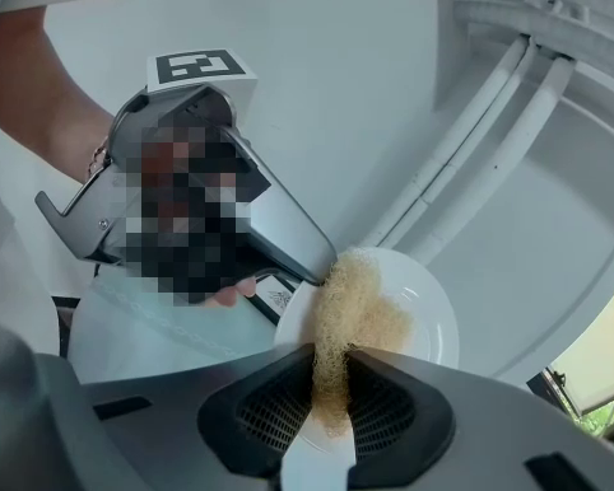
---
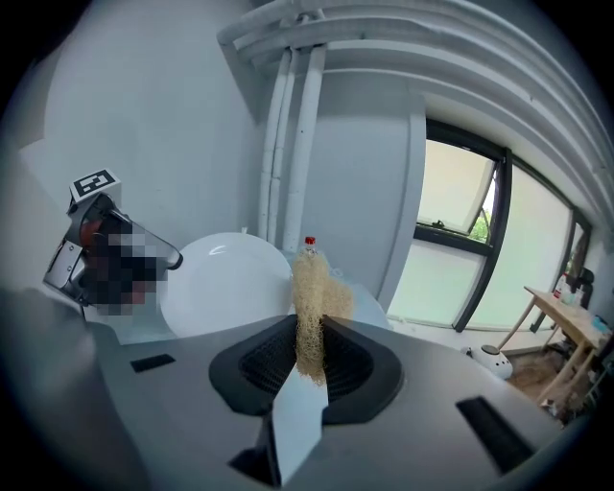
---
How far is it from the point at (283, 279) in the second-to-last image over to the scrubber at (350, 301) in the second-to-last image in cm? 37 centimetres.
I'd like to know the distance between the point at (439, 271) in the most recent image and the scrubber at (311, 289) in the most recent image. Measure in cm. 139 centimetres.
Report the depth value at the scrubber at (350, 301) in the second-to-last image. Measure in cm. 11 centimetres.
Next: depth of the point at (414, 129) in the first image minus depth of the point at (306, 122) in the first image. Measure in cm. 18 centimetres.
